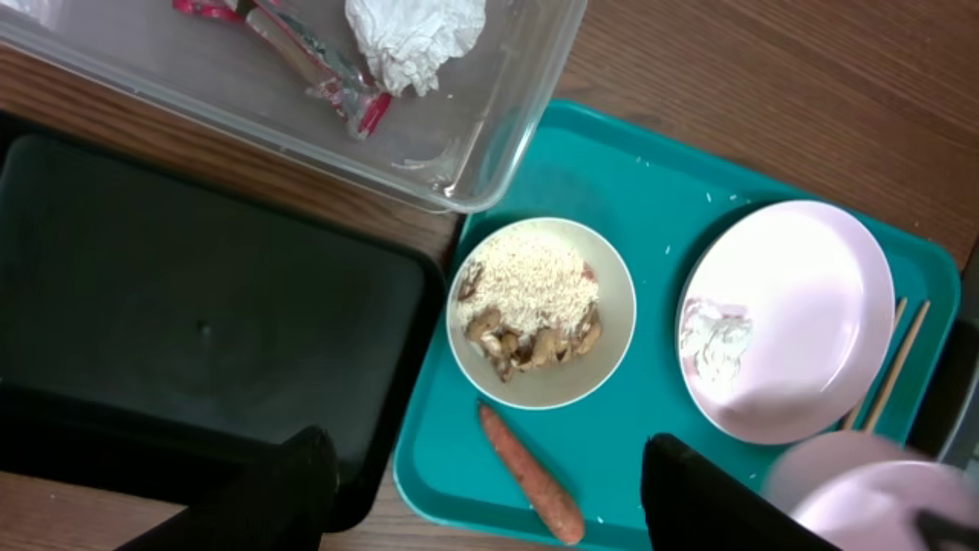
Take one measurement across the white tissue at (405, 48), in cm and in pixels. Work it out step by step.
Physical size ≈ 6.5 cm
Edge pixels: (360, 48), (471, 48)
Size in the image = 471 − 360 = 111 px
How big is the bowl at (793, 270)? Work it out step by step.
Physical size ≈ 18.3 cm
Edge pixels: (700, 407), (872, 235)
Size in the image = √((872 − 700)² + (407 − 235)²) = 243 px
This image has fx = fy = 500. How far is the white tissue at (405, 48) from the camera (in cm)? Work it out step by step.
Depth = focal length × physical size / size in the image = 500 × 6.5 / 111 = 29.3 cm
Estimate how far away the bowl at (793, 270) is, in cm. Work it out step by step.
Depth = focal length × physical size / size in the image = 500 × 18.3 / 243 = 37.7 cm
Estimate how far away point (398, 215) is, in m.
0.325
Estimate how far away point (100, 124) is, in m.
0.286
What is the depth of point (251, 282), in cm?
31.0
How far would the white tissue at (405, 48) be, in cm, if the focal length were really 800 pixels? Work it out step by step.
Depth = focal length × physical size / size in the image = 800 × 6.5 / 111 = 46.8 cm
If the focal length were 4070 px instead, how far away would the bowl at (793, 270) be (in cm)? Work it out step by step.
Depth = focal length × physical size / size in the image = 4070 × 18.3 / 243 = 306.5 cm
